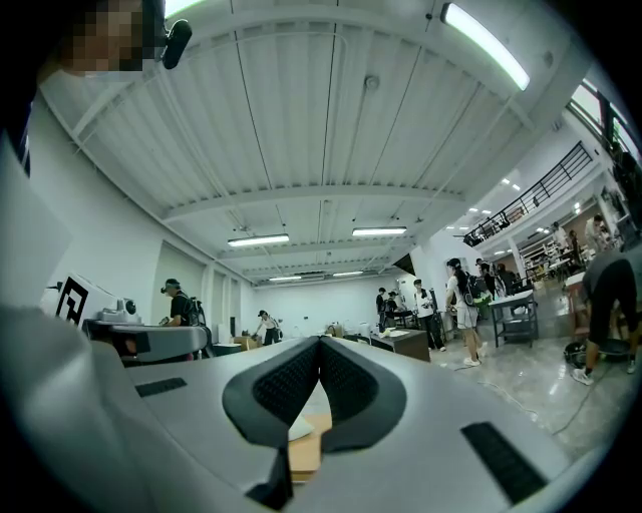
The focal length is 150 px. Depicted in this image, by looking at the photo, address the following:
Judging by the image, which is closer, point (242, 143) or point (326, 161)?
point (242, 143)

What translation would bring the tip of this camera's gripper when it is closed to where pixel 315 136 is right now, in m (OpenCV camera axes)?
(-0.059, -1.360, 1.226)

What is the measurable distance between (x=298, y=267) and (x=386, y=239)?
2738 mm

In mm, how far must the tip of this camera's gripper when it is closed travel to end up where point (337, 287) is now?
5092

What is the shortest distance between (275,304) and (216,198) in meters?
3.79

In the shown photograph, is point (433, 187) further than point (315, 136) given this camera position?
Yes

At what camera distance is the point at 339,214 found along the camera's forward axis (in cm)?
272.6

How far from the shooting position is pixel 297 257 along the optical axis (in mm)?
4189

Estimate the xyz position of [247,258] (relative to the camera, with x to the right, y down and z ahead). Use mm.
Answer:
(-1866, -49, 3552)

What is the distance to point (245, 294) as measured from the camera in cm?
464.9

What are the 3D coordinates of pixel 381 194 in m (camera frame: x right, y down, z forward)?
(0.882, -0.960, 2.032)

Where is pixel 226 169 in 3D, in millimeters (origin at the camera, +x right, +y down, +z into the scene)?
(-1172, -1109, 1505)

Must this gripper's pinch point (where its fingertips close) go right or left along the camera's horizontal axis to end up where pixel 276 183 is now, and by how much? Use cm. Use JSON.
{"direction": "left", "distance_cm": 61.2}

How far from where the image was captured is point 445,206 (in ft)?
8.56

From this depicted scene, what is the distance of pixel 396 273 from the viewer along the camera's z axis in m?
5.29

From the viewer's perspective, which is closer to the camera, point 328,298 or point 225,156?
point 225,156

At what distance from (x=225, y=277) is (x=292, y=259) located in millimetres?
2175

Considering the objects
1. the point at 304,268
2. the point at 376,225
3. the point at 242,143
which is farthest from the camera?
the point at 304,268

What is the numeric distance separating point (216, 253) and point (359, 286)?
14.701 feet

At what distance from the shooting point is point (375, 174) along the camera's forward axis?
1.90m

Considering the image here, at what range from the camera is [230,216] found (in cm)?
230.0

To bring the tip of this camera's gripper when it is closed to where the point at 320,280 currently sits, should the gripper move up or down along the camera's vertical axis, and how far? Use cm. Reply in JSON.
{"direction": "down", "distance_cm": 62.6}

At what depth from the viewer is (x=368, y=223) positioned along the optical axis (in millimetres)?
3133

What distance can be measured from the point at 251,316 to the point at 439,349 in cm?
523.9

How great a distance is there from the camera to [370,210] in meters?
2.70

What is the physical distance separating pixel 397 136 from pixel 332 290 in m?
4.47

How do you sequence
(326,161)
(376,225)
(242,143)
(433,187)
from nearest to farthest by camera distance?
(242,143) < (326,161) < (433,187) < (376,225)
